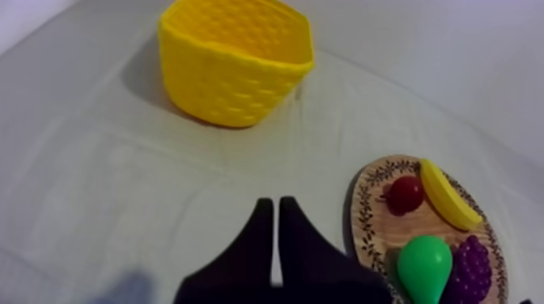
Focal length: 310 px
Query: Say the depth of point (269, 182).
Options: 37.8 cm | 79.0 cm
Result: 37.8 cm
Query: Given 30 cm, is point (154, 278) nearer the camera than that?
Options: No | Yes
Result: Yes
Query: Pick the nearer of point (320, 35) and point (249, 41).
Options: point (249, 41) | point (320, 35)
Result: point (249, 41)
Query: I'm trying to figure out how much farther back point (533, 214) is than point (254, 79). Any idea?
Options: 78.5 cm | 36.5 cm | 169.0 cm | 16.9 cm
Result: 16.9 cm
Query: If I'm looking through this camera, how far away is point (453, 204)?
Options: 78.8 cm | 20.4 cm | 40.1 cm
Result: 40.1 cm
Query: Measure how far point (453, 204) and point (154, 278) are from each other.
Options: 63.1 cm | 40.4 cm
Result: 40.4 cm
